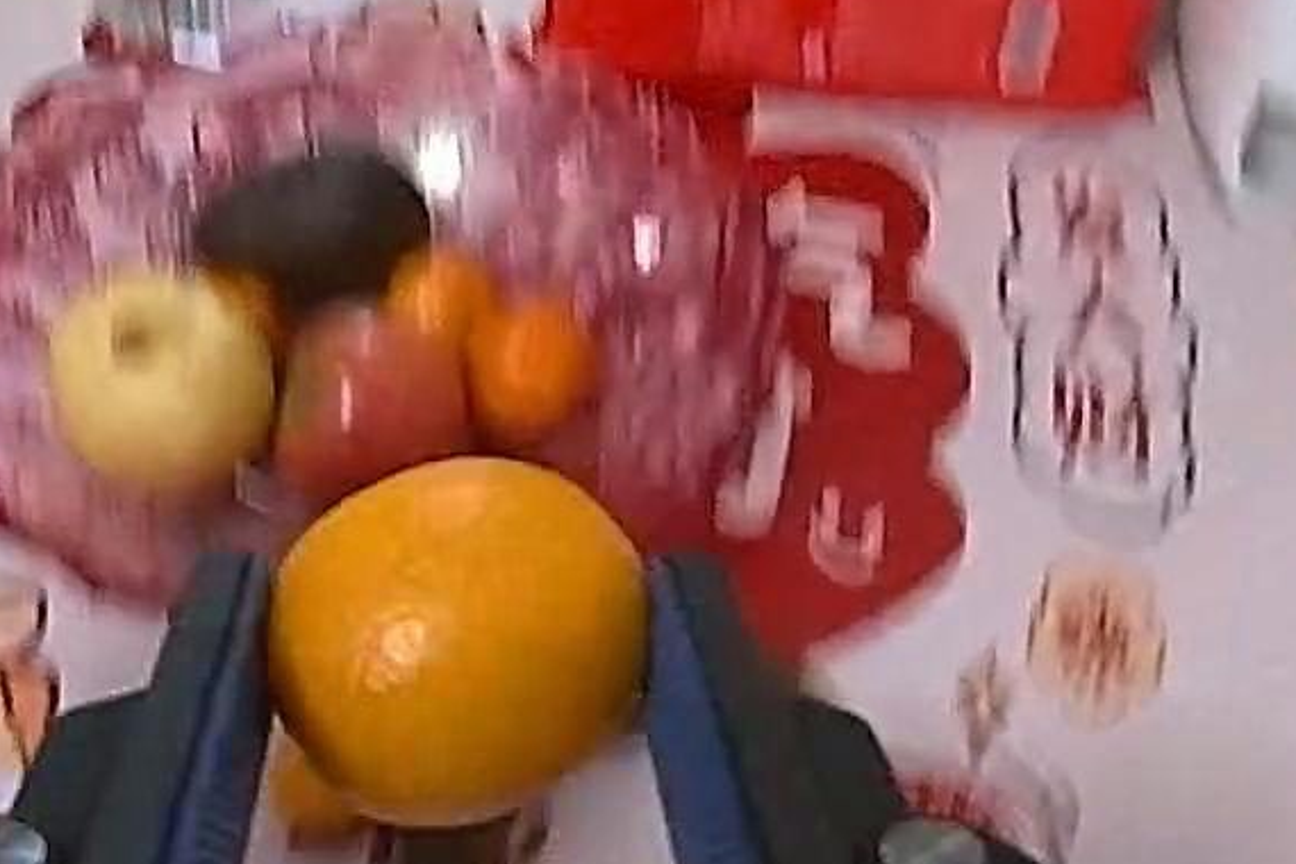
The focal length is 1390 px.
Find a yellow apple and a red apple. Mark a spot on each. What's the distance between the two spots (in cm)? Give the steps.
Yellow apple: pixel (153, 360), depth ≈ 39.8 cm
Red apple: pixel (380, 401), depth ≈ 40.1 cm
Offset in the image plane ≈ 6.7 cm
Depth offset = 40.1 - 39.8 = 0.3 cm
Distance = √(offset in the image plane² + depth offset²) = √(6.7² + 0.3²) = 6.7 cm
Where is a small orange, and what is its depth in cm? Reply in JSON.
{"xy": [533, 360], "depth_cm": 43.6}
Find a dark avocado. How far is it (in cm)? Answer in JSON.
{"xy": [317, 226], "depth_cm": 46.7}
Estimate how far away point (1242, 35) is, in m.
0.53
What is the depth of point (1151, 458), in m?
0.47
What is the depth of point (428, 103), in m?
0.53
